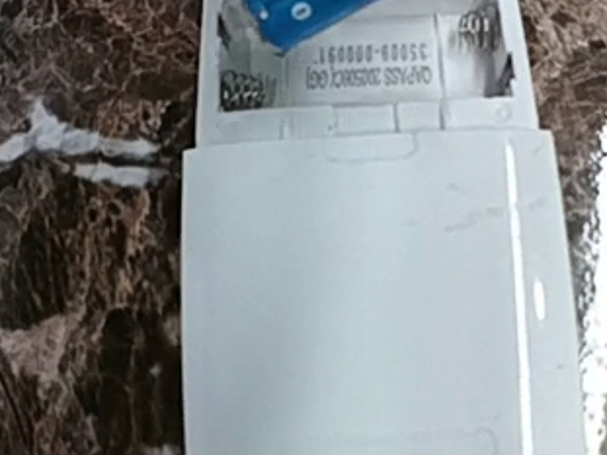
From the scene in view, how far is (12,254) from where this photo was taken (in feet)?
0.38

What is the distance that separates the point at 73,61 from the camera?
12.5 cm

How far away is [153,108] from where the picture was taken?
12.0 cm

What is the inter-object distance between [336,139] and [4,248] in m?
0.07

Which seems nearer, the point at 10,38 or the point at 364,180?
the point at 364,180

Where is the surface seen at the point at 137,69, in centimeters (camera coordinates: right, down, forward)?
(-3.2, -3.0, 12.2)

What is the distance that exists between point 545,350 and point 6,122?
106 millimetres

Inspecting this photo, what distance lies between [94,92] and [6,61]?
0.080 feet

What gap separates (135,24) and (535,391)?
0.10m

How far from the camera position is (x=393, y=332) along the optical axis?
0.283ft

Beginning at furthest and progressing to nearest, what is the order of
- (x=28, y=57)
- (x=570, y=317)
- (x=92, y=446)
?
(x=28, y=57), (x=92, y=446), (x=570, y=317)

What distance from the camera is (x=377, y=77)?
0.370 ft

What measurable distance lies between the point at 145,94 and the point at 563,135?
75 millimetres

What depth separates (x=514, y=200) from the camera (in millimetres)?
90

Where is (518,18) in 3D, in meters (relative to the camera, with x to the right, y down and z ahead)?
(0.034, -0.034, 0.100)

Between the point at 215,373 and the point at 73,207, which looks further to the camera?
the point at 73,207

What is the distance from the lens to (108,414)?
0.348 ft

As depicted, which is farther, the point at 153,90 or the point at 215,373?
the point at 153,90

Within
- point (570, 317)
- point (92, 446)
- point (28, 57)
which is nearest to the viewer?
point (570, 317)

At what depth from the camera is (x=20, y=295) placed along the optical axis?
4.48 inches

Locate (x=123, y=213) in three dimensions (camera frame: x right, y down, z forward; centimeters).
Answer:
(-3.1, -0.3, 11.5)

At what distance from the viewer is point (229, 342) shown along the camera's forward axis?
0.09m
